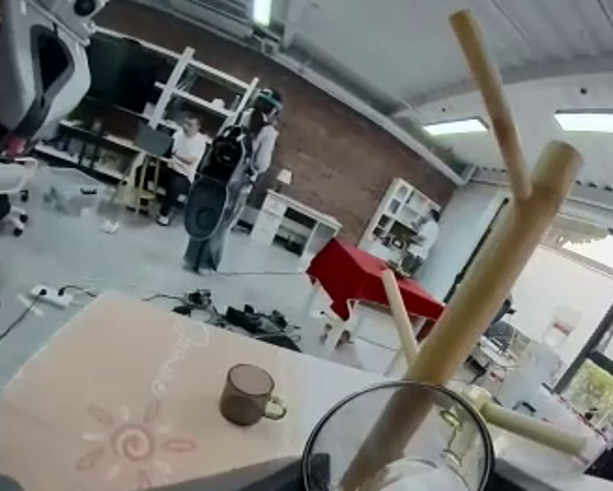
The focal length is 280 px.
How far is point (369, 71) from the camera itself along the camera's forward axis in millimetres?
3845

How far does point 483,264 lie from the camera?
0.327 feet

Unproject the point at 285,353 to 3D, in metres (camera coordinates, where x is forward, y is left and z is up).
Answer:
(0.489, 0.045, -0.186)

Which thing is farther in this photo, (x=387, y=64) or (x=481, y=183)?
(x=481, y=183)

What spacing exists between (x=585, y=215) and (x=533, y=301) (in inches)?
52.99

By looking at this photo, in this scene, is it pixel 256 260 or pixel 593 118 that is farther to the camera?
pixel 256 260

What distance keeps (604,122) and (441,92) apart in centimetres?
212.4

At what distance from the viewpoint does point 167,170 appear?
137.92 inches

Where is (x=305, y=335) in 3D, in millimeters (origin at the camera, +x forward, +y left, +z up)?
(2204, 30, -691)

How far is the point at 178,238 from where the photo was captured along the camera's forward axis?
10.509 ft

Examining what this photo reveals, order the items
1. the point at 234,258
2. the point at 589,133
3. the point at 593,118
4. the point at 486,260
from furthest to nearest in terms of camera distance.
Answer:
the point at 234,258 > the point at 589,133 > the point at 593,118 > the point at 486,260

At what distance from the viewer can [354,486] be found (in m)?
0.081

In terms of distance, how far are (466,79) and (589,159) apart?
5.314 ft

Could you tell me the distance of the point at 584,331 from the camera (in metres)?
2.030

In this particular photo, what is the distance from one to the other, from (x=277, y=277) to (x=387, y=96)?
10.441ft

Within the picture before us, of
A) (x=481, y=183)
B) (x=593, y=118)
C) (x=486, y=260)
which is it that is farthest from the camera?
(x=481, y=183)

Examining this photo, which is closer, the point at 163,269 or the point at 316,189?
the point at 163,269

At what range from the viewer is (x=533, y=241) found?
0.090 metres

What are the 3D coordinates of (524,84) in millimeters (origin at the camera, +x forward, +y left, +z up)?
(1856, -1616, 1477)

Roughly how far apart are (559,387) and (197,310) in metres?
3.644

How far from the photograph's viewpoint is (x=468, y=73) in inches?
101.27

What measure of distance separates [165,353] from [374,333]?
2490 mm

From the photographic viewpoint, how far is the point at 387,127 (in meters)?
4.488
